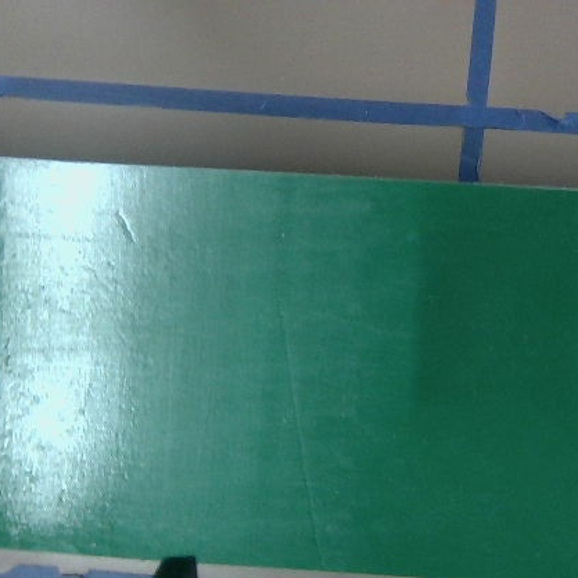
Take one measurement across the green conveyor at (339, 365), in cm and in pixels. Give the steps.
Real span ≈ 14.9 cm
Opposite edges: (328, 570), (350, 179)
Span in pixels = √((350 − 328)² + (570 − 179)²) = 392 px
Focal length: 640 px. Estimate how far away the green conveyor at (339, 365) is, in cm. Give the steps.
Distance = focal length × real span / span in pixels = 640 × 14.9 / 392 = 24.3 cm
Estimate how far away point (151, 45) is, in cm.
30.5
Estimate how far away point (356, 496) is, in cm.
24.8
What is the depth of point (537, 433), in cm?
24.6
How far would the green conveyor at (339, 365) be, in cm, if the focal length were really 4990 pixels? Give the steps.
Distance = focal length × real span / span in pixels = 4990 × 14.9 / 392 = 189.7 cm
